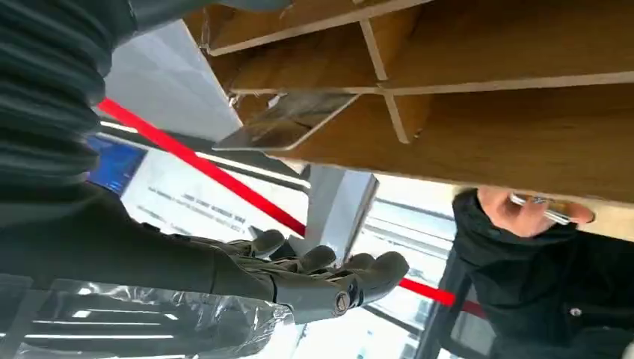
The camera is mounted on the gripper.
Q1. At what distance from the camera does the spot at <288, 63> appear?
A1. 16.7 cm

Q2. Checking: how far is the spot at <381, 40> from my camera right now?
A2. 11.2 cm

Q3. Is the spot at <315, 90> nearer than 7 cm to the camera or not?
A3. No

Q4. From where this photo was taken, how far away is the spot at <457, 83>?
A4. 9.8 cm

